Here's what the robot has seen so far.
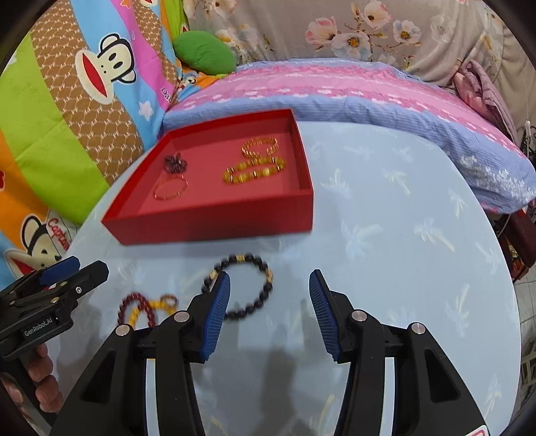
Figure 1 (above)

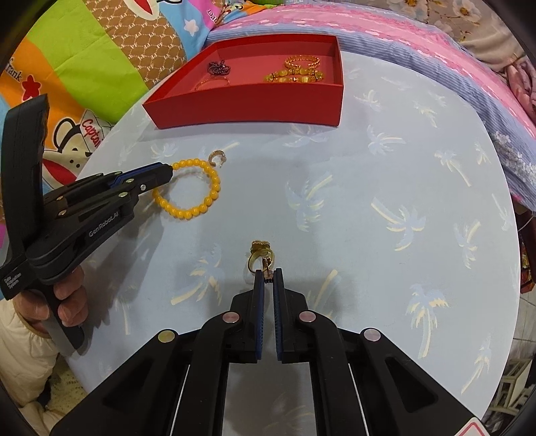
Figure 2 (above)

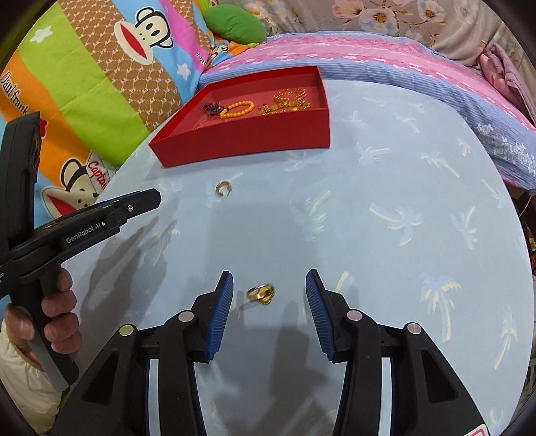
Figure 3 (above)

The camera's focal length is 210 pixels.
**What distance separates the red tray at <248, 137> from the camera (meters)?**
0.224

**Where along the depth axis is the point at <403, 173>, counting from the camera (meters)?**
0.181

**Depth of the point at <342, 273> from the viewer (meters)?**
0.144

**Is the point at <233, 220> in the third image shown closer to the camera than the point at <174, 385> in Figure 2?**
no

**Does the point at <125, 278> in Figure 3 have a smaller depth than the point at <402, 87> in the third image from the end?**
yes

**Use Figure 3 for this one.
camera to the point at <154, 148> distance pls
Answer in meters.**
0.247

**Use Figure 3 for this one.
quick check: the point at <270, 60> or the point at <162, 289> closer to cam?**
point at <162, 289>

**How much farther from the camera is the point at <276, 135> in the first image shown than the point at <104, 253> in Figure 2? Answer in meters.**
0.176

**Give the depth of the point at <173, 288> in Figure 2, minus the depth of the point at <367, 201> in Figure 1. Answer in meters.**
-0.069

